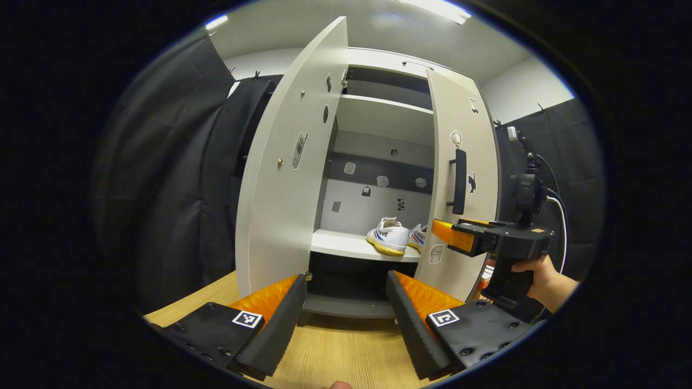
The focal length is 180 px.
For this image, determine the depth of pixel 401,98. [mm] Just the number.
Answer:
570
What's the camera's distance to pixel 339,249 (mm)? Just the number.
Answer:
375
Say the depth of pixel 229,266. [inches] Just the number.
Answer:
31.5
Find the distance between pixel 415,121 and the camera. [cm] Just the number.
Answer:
49.1
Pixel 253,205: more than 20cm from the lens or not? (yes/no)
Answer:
no
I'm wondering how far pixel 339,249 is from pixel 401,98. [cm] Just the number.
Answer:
67.4
